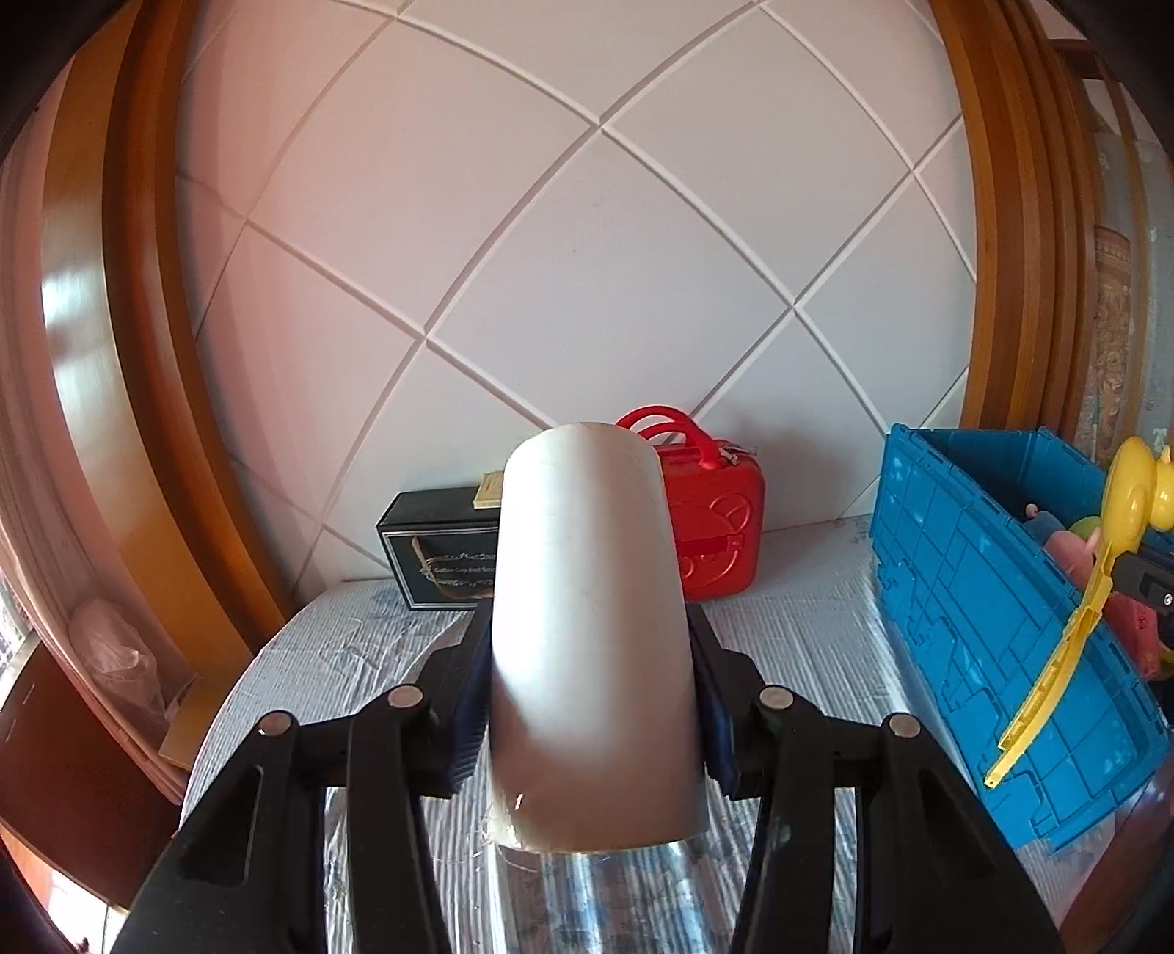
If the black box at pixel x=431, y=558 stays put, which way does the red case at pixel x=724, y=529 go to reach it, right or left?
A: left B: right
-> A
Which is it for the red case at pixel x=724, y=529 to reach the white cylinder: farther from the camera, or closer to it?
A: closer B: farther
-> A
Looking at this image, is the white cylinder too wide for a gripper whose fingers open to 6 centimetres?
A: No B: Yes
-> A
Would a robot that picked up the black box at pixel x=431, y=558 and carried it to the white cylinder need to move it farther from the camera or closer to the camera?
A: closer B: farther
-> A
